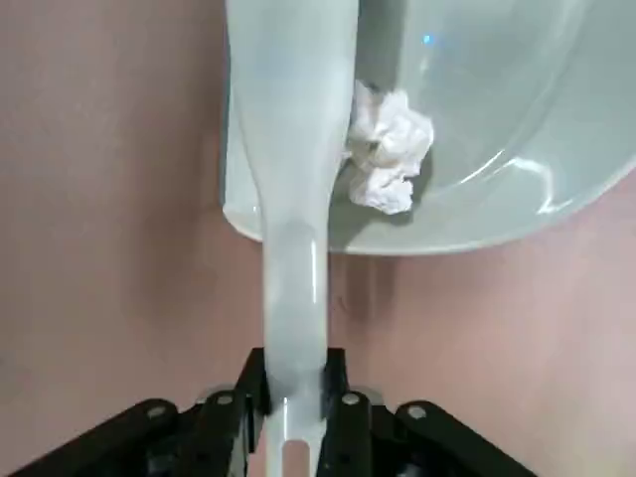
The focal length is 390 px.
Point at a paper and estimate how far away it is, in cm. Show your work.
Location: (388, 149)
Edges: (379, 211), (397, 90)
Apparent span = √((397 − 379)² + (211 − 90)²) = 122 px
True span ≈ 5.3 cm
Distance = focal length × true span / apparent span = 390 × 5.3 / 122 = 16.9 cm
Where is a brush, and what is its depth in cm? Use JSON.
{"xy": [293, 190], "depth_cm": 12.6}
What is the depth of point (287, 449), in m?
0.180
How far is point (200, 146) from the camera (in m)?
0.185
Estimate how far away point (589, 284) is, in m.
0.251
